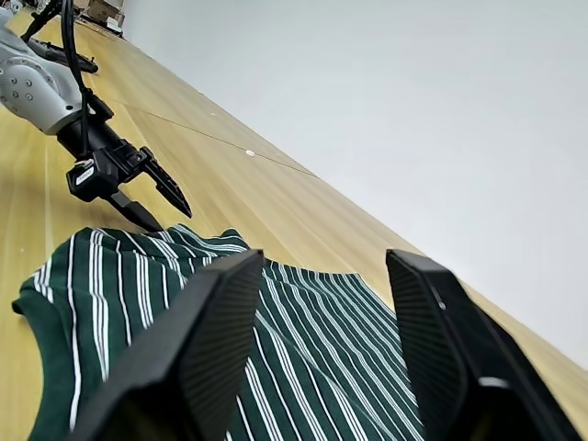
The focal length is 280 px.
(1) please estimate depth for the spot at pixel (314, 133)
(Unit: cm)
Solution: 94.7 cm
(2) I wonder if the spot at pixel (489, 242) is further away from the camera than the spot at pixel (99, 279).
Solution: Yep
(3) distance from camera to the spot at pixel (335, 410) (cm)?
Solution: 23.5 cm
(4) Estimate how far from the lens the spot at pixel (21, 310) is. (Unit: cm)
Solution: 19.0 cm
